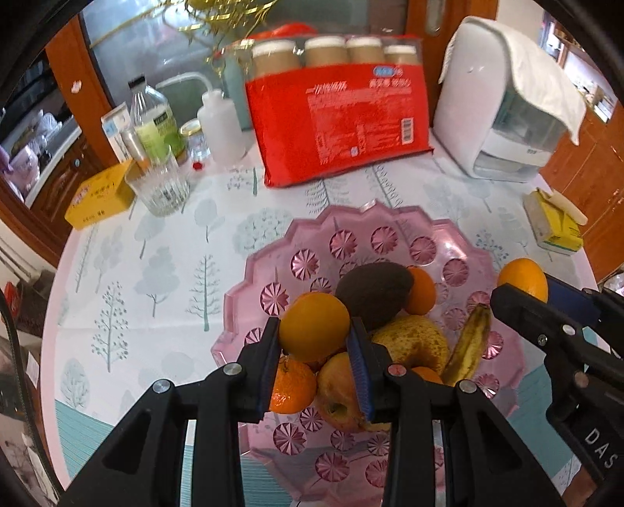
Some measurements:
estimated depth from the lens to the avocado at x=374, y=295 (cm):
17.5
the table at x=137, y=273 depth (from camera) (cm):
27.2
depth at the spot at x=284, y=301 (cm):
21.3
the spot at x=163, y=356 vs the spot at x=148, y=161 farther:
spot at x=148, y=161
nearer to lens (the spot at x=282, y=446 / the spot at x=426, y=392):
spot at x=426, y=392
